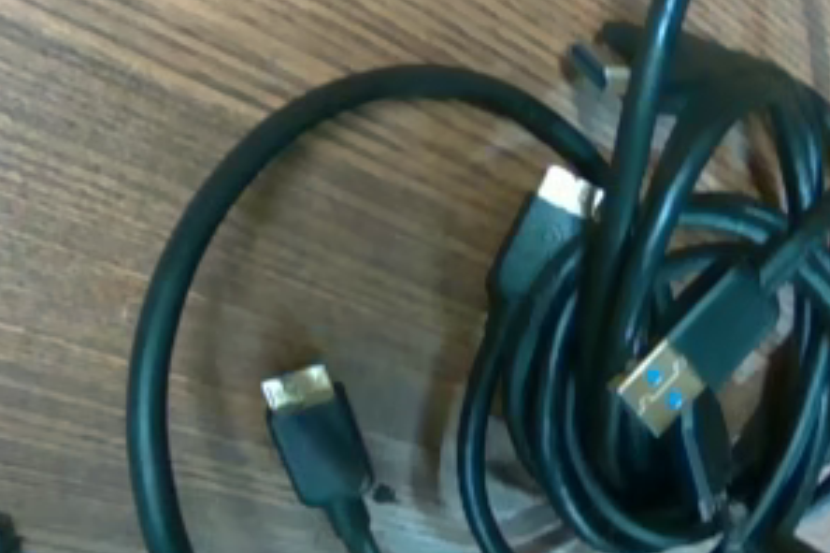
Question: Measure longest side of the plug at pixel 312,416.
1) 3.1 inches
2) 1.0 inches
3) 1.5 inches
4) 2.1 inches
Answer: 2

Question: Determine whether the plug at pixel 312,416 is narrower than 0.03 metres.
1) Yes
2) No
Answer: 1

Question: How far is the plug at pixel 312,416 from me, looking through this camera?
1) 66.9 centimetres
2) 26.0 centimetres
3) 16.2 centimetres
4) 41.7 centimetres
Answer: 3

